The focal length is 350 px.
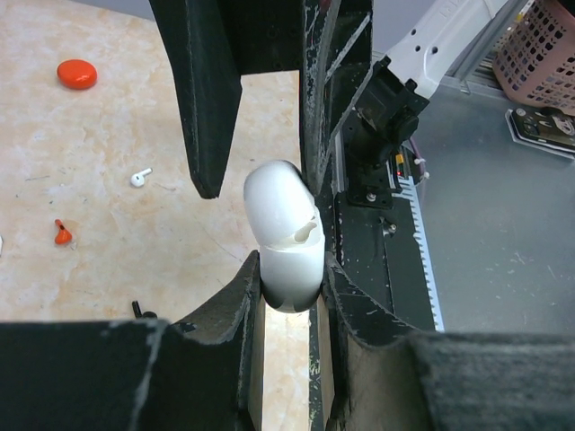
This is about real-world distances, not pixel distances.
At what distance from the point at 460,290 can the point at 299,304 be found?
1.369ft

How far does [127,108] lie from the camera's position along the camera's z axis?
0.494 m

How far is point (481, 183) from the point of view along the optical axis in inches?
23.24

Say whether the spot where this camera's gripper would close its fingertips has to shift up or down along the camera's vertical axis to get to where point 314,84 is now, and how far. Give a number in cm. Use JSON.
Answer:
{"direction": "up", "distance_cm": 5.9}

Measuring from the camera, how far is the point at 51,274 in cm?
35.2

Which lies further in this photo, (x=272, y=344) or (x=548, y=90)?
(x=548, y=90)

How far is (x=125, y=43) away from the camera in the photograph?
56.6 cm

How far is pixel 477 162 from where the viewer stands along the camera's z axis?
2.032 ft

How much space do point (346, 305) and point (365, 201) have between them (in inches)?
16.40

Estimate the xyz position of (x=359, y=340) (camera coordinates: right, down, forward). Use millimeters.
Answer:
(12, 23, 64)

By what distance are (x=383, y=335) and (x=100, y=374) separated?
0.053m

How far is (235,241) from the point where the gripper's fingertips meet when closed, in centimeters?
28.3

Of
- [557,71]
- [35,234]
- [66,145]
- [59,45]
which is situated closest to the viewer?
[35,234]

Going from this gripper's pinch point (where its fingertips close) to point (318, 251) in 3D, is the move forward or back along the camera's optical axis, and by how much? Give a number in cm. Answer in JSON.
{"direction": "back", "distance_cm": 4.2}

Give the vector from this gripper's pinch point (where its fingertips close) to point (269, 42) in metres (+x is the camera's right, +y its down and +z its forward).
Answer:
(-0.011, -0.097, 0.007)

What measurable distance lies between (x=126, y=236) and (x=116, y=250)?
20mm

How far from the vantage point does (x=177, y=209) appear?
42.8cm

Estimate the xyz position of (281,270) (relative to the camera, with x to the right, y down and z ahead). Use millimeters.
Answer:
(-3, 16, 104)

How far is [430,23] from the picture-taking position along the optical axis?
0.389 meters

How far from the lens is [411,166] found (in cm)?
56.8

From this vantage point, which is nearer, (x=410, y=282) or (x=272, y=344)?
(x=272, y=344)

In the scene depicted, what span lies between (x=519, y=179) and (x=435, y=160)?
0.552 feet

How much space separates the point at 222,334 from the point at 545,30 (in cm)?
87.2

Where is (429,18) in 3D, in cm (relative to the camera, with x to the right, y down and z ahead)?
(15.4, -22.1, 38.9)

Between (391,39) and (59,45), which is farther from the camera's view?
(391,39)

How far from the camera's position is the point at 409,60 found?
40.8cm

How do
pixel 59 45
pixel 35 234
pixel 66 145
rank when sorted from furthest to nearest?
pixel 59 45 → pixel 66 145 → pixel 35 234
